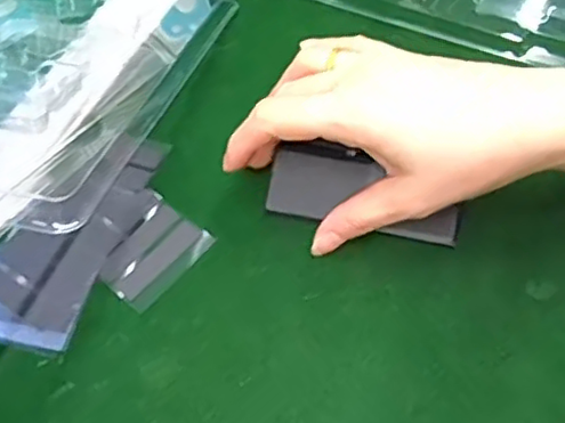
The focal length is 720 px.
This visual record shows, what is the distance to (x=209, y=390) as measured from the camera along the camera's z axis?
1.052 feet

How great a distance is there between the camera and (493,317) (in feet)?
1.07

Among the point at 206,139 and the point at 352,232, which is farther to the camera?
the point at 206,139

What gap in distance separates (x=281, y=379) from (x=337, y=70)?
14.2cm

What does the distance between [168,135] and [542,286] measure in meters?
0.21

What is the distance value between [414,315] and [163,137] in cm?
16.9

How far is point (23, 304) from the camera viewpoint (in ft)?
1.15

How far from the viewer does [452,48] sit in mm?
423

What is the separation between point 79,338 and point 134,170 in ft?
0.30

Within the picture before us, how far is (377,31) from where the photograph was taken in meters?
0.43

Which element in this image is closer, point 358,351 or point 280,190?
point 358,351

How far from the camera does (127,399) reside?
0.32 meters

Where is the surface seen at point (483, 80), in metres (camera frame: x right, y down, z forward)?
(0.090, -0.059, 0.316)

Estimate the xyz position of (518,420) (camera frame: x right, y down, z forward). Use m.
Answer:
(0.098, 0.086, 0.303)

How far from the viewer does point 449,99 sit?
1.029 feet

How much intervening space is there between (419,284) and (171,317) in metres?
0.12

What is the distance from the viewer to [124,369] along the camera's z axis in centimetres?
33.0

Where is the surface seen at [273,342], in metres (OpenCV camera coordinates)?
(-0.004, 0.058, 0.328)

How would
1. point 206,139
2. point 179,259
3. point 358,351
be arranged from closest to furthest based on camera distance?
1. point 358,351
2. point 179,259
3. point 206,139

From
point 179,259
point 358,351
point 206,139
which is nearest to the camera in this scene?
point 358,351

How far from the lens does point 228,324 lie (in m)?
0.33

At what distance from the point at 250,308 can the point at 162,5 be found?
9.28 inches
